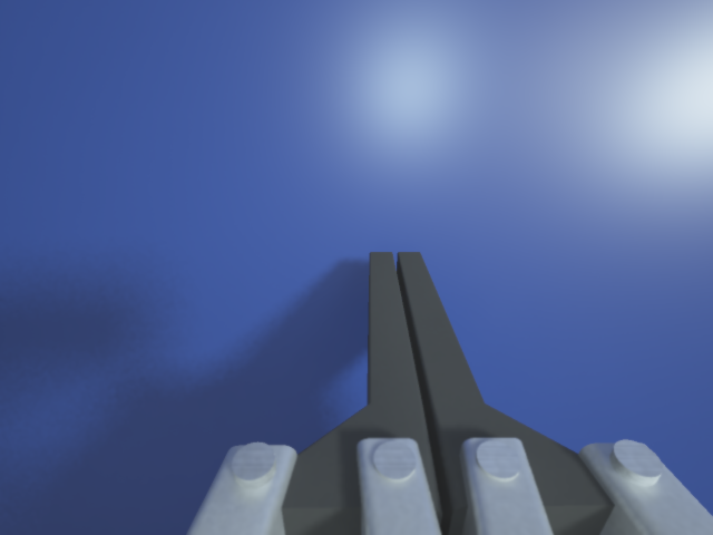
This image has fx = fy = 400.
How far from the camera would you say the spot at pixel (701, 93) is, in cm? Around 9.3 cm
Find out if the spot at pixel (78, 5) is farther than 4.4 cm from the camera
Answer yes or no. Yes
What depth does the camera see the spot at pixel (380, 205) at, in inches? Around 4.1 in
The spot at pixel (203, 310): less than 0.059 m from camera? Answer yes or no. No
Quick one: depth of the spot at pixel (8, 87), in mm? Around 108 mm
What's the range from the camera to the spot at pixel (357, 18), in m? Around 0.098 m
